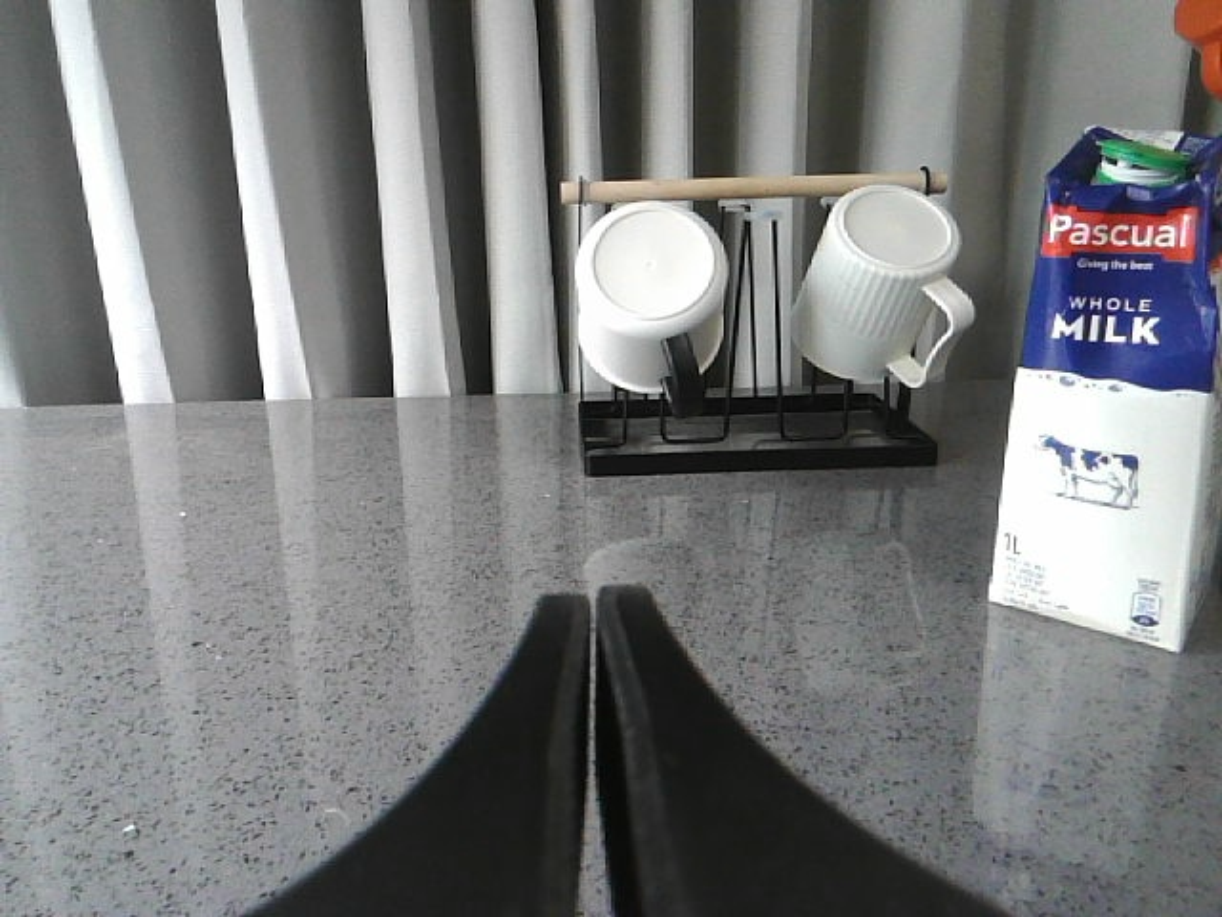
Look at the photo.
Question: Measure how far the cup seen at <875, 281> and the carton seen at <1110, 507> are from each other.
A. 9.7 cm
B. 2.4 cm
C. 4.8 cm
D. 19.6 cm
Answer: D.

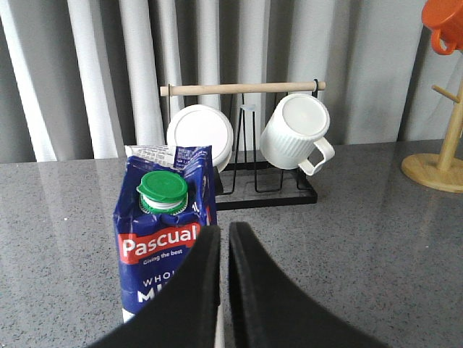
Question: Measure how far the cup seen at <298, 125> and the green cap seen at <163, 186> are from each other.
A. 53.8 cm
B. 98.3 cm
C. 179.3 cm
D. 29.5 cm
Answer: D.

